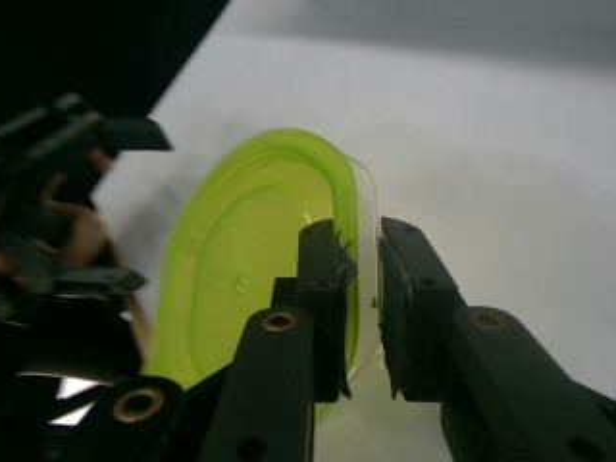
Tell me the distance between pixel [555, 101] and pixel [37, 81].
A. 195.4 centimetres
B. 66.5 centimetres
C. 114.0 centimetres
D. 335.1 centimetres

C

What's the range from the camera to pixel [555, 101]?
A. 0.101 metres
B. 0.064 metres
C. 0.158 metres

C

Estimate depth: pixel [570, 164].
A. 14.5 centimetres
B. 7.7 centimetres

A

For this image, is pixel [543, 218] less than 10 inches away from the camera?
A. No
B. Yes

B

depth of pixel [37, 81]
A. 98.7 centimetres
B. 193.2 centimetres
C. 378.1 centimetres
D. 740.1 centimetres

A

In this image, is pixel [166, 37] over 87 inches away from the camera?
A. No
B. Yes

A

